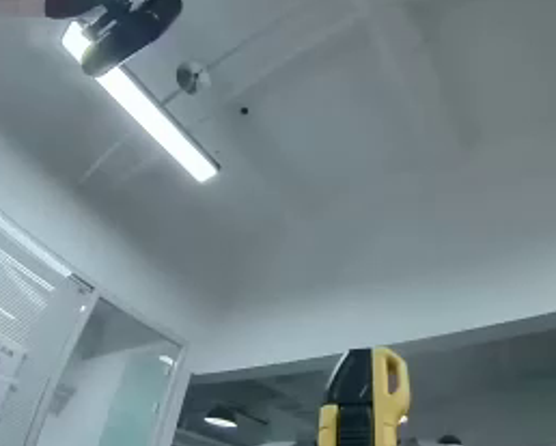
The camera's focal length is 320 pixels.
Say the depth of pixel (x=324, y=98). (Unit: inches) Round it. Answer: Looks like 102in.
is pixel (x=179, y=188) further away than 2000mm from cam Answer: Yes.
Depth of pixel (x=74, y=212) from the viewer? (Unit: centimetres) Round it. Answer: Close to 282cm.
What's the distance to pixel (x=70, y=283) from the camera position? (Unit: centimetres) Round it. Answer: Approximately 243cm.
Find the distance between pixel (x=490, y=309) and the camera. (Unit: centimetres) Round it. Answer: 155cm, roughly.
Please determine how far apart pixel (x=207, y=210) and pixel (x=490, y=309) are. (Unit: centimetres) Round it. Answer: Roughly 284cm in a straight line.
